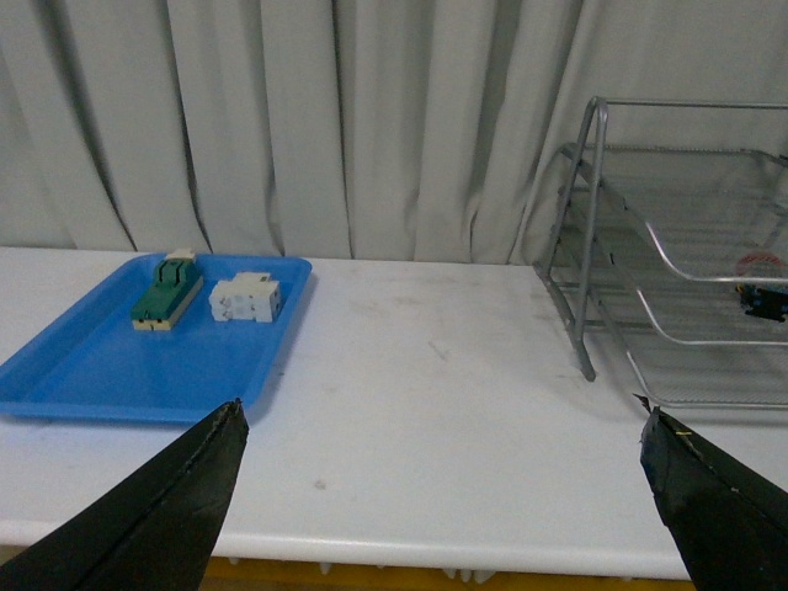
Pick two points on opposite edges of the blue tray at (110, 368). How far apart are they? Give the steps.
Real span ≈ 26.7 cm
Opposite edges: (37, 335), (282, 342)
Apparent span = √((282 - 37)² + (342 - 335)²) = 245 px
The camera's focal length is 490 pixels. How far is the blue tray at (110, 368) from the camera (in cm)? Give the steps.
Depth = focal length · real span / apparent span = 490 · 26.7 / 245 = 53.4 cm
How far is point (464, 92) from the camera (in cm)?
60.2
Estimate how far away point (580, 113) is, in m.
0.619
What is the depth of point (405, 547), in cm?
35.8
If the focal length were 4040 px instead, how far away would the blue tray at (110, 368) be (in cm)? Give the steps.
Depth = focal length · real span / apparent span = 4040 · 26.7 / 245 = 440.3 cm
